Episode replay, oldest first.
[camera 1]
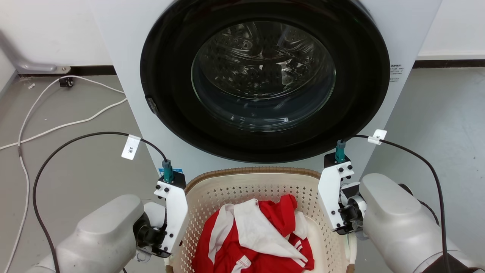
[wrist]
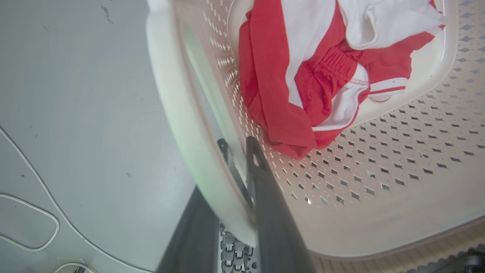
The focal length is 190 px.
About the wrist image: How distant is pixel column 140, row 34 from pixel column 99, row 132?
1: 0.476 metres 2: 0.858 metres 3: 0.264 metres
3
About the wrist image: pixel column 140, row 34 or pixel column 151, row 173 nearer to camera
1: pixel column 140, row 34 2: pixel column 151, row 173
1
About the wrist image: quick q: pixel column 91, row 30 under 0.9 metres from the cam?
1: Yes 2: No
1
